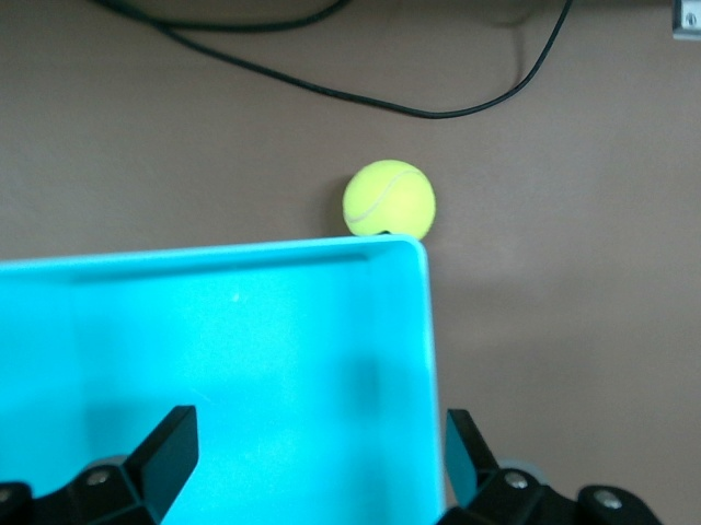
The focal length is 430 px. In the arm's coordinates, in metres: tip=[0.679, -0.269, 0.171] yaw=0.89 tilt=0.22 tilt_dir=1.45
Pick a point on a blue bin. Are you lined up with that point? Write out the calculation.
Blue bin: at (296, 343)
Going straight down, the gripper lands at: (297, 341)
Gap right in the image ≈ -0.001 m
Gap up in the image ≈ -0.002 m
Image right, in the arm's axes = (cos(yaw), sin(yaw)) = (cos(0.89), sin(0.89)) = (0.629, 0.777)
Image up, in the arm's axes = (-sin(yaw), cos(yaw)) = (-0.777, 0.629)
Move = gap right * image right + gap up * image up = -0.001 * (0.629, 0.777) + (-0.002) * (-0.777, 0.629) = (0.001, -0.002) m
Target = tip + move = (0.679, -0.269) + (0.001, -0.002) = (0.680, -0.271) m
Distance to move = sqrt(0.001^2 + (-0.002)^2) = 0.002 m
Lined up (within 0.02 m)? 0.002 < 0.02, so yes
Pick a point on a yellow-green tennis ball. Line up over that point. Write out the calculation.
Yellow-green tennis ball: at (388, 197)
Going straight down, the gripper lands at: (297, 341)
Gap right in the image ≈ 0.062 m
Gap up in the image ≈ 0.107 m
Image right, in the arm's axes = (cos(yaw), sin(yaw)) = (cos(0.89), sin(0.89)) = (0.629, 0.777)
Image up, in the arm's axes = (-sin(yaw), cos(yaw)) = (-0.777, 0.629)
Move = gap right * image right + gap up * image up = 0.062 * (0.629, 0.777) + 0.107 * (-0.777, 0.629) = (-0.044, 0.115) m
Target = tip + move = (0.679, -0.269) + (-0.044, 0.115) = (0.635, -0.154) m
Distance to move = sqrt((-0.044)^2 + 0.115^2) = 0.123 m
Lined up before the move (within 0.02 m)? 0.123 >= 0.02, so no
